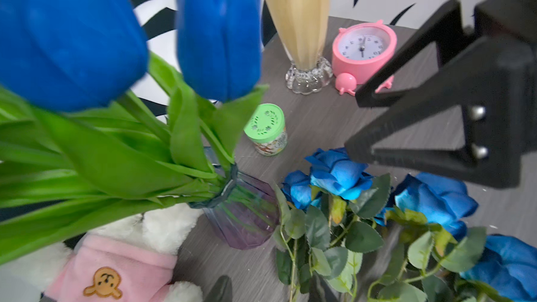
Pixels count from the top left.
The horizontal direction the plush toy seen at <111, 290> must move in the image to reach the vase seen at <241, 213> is right.
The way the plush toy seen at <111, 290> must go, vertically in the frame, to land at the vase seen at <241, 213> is up.
